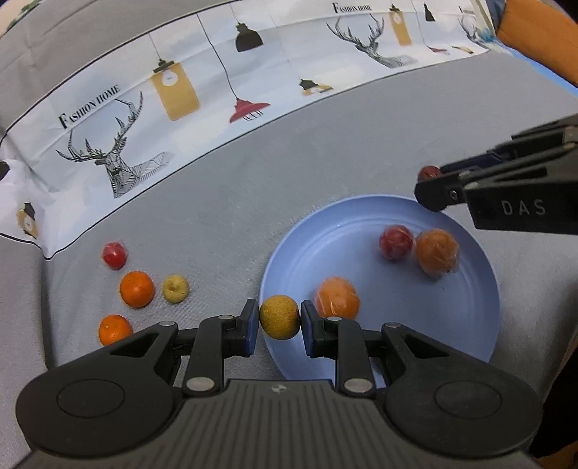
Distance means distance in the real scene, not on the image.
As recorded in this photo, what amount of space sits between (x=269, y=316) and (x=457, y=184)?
12.4cm

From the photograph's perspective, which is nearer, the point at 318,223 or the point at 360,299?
the point at 360,299

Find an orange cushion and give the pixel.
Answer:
(535, 40)

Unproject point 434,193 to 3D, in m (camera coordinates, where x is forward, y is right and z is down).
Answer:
(0.139, 0.091, -0.029)

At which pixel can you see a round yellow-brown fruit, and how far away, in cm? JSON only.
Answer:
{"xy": [279, 316], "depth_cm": 14.0}

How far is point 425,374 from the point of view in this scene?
60mm

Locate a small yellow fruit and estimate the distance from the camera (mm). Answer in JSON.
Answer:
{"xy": [175, 289], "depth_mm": 242}

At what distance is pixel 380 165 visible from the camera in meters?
0.31

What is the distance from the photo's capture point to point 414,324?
0.646 feet

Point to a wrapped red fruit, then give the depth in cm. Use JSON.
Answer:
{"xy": [396, 242], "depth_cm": 21.6}

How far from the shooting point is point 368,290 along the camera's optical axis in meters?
0.22

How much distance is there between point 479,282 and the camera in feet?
0.62

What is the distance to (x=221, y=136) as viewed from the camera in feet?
1.38

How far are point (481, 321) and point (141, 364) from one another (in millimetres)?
234

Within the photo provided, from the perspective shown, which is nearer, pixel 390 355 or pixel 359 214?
pixel 390 355

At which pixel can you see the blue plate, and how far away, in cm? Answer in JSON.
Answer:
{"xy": [484, 325], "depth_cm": 16.5}

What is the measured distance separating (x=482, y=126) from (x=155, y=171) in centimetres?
55.6

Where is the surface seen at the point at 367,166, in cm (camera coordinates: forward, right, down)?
(31.3, 10.7, -9.5)

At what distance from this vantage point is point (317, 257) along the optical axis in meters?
0.25

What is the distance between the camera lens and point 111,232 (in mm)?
337

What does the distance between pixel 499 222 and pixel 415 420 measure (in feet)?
0.25
